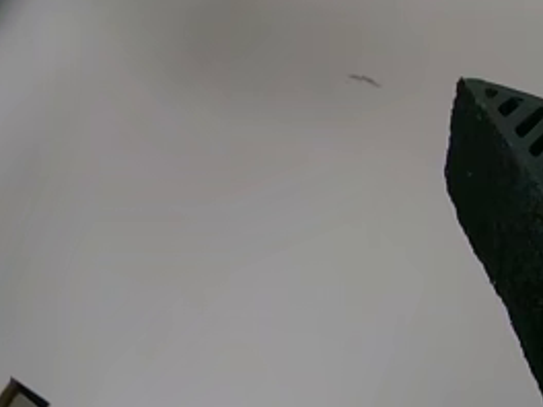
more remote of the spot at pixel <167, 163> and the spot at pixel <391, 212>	the spot at pixel <167, 163>
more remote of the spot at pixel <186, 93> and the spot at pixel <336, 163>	the spot at pixel <186, 93>
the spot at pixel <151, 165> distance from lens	51.5 cm
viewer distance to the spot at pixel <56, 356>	48.9 cm
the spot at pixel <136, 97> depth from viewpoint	54.4 cm
